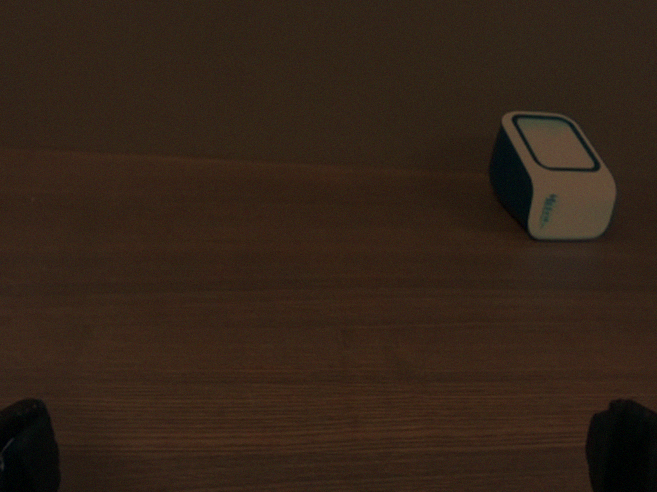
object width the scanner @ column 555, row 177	118 millimeters
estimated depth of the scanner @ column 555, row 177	520 millimeters
